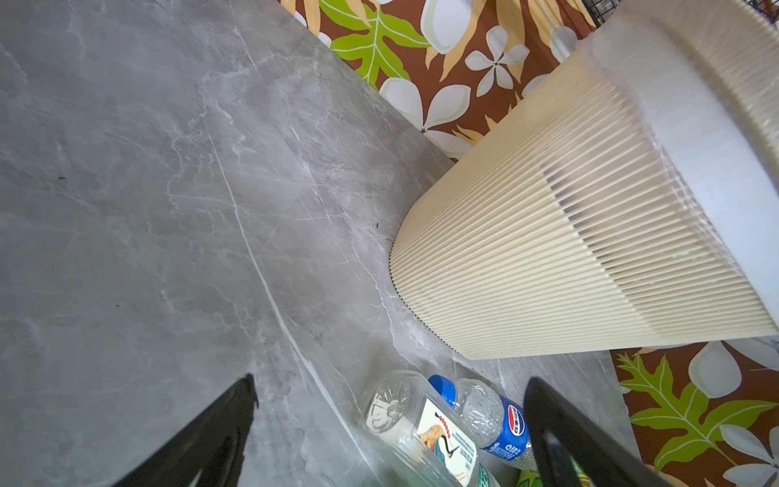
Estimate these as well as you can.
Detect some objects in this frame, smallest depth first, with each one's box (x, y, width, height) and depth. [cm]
1. beige ribbed plastic bin: [390, 0, 389, 359]; 16.3 cm
2. clear plastic bottle: [361, 371, 138, 116]; 20.3 cm
3. clear plastic bottle: [429, 375, 108, 95]; 27.1 cm

